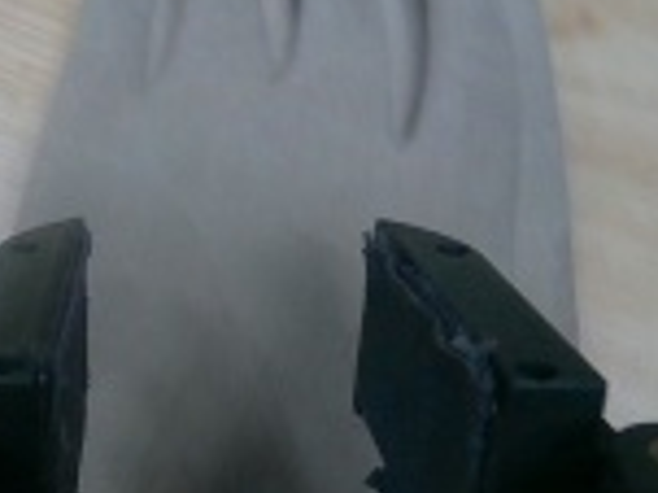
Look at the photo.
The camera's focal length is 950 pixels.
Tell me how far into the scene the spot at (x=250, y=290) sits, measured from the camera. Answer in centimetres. 14.2 cm
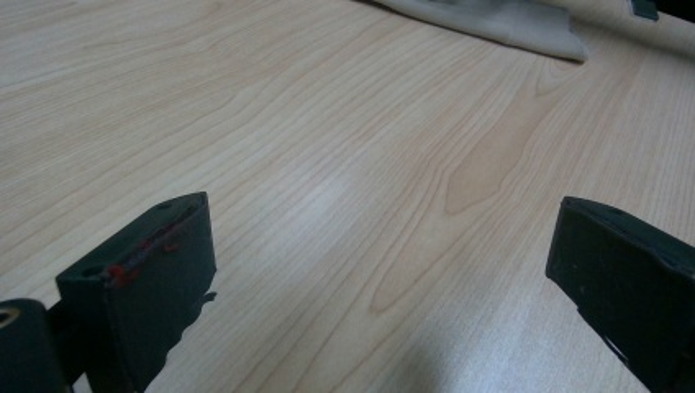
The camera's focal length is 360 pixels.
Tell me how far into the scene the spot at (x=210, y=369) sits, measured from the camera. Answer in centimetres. 11.2 cm
